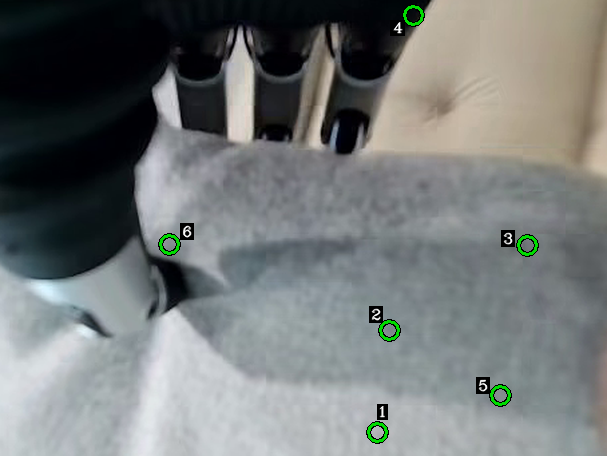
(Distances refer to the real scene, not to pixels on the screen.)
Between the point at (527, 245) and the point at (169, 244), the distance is 3.3 inches.
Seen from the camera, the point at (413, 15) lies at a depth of 3.1 inches.
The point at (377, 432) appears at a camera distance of 3.5 inches.
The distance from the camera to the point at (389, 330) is 3.8 inches.
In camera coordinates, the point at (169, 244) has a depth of 4.1 inches.
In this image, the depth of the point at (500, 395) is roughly 3.5 inches.
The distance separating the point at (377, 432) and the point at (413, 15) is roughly 3.2 inches.
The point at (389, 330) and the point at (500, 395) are 0.9 inches apart.
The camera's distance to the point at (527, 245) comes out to 3.9 inches.
